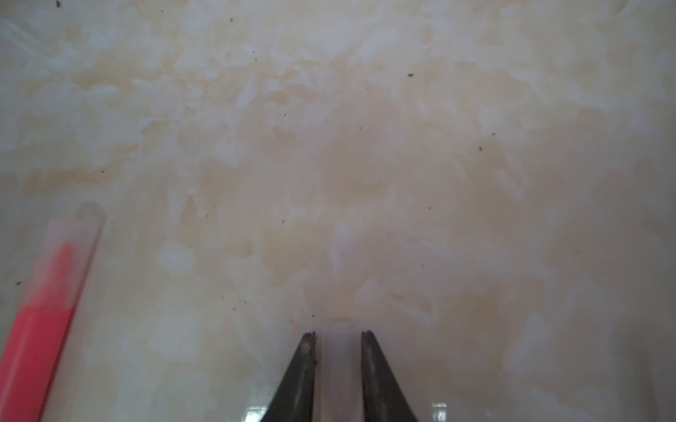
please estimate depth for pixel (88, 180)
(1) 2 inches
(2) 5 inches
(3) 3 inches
(2) 5 inches
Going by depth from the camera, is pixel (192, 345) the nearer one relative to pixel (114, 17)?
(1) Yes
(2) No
(1) Yes
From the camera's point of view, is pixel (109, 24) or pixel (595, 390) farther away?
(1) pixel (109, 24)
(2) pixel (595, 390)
(1) pixel (109, 24)
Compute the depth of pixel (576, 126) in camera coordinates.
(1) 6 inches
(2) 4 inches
(2) 4 inches
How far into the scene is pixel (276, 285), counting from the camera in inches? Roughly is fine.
4 inches.
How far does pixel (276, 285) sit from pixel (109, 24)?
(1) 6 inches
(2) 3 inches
(1) 6 inches
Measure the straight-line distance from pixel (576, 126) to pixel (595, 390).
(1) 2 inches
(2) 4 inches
(2) 4 inches
